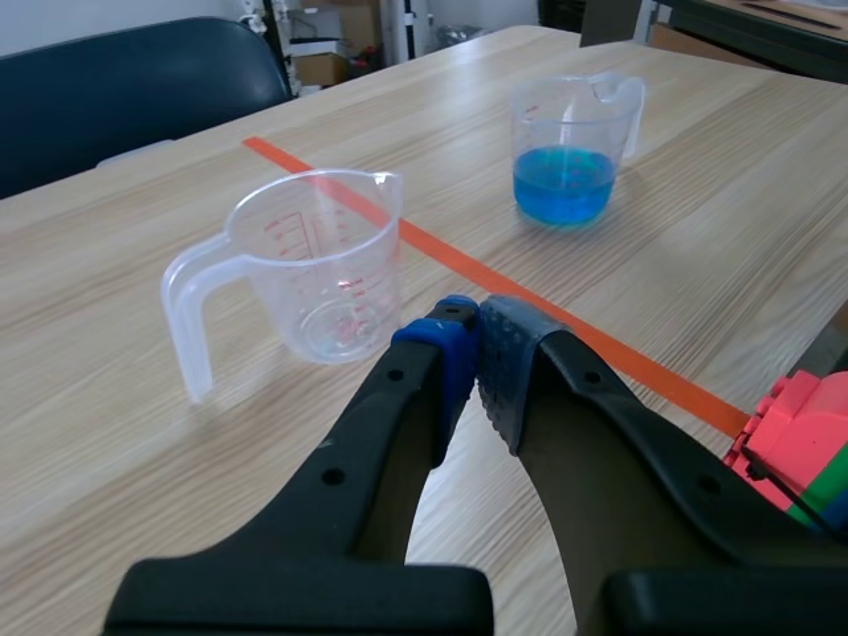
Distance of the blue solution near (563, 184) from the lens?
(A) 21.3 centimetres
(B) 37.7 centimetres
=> (B) 37.7 centimetres
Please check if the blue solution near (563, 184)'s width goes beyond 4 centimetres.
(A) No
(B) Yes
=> (B) Yes
